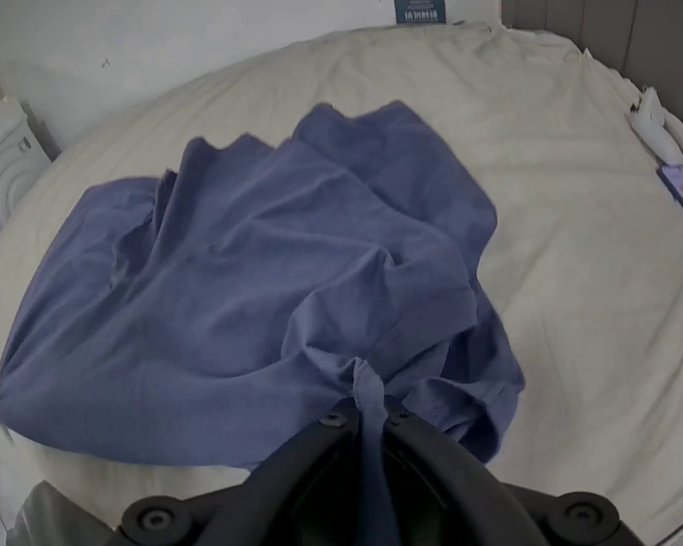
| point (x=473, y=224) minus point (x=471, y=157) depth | -0.047 m. |
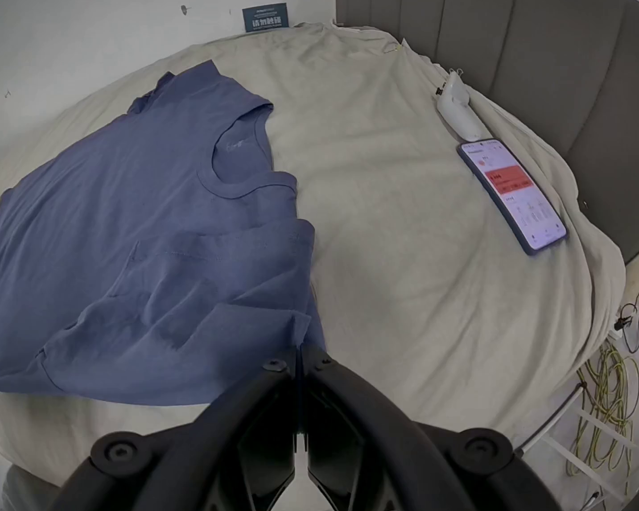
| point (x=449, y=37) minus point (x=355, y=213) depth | 0.079 m. |
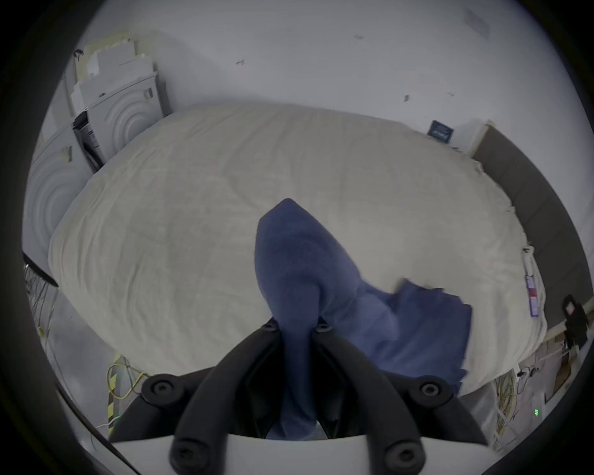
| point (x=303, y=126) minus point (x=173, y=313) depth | 0.384 m. |
